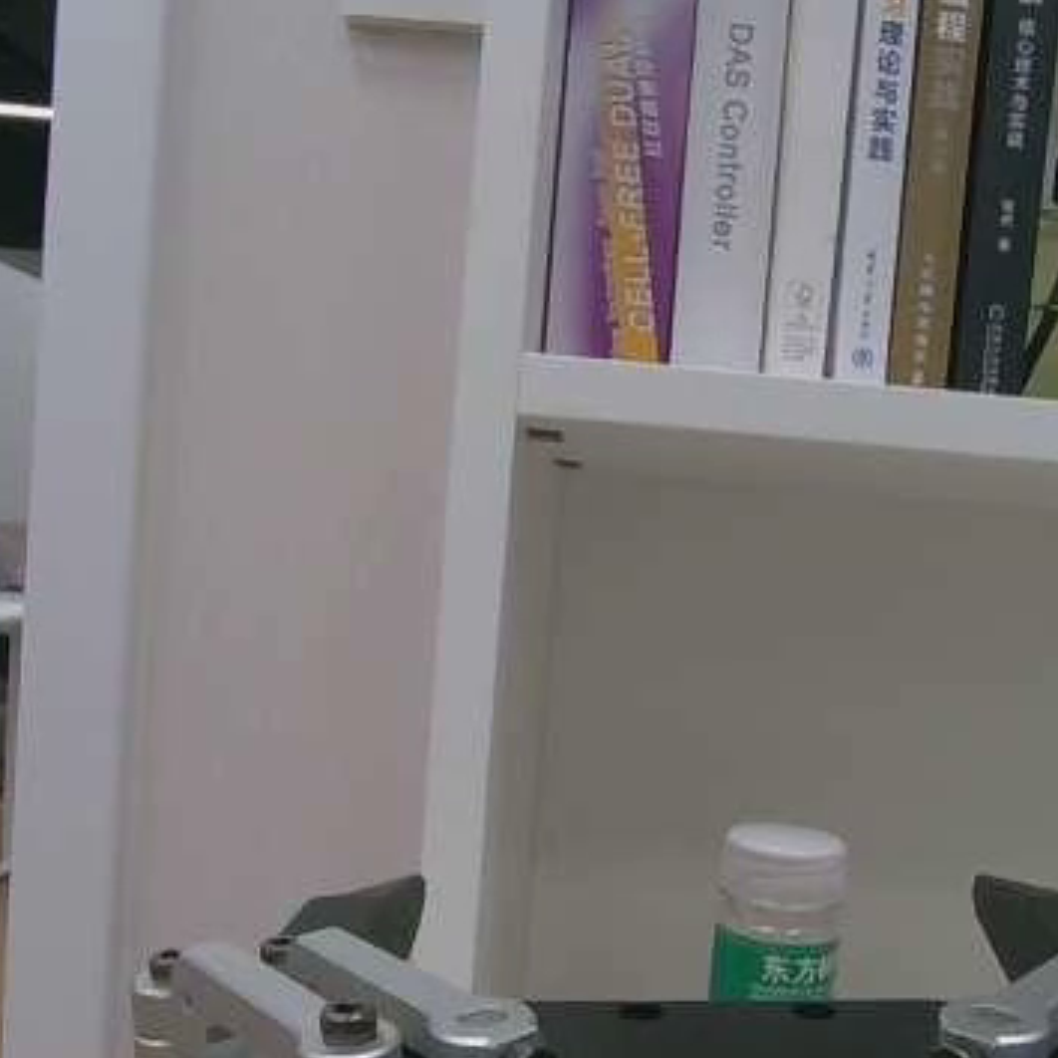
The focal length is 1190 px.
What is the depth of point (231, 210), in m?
0.577
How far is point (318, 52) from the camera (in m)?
0.572
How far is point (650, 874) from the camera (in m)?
0.588
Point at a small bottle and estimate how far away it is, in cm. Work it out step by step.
Position in the image: (787, 874)
Edges: (722, 909), (838, 921)
Size in the image = sqrt((838 - 722)^2 + (921 - 909)^2) = 117 px
Actual size: about 3.6 cm
Depth = focal length * actual size / size in the image = 1190 * 3.6 / 117 = 36.6 cm
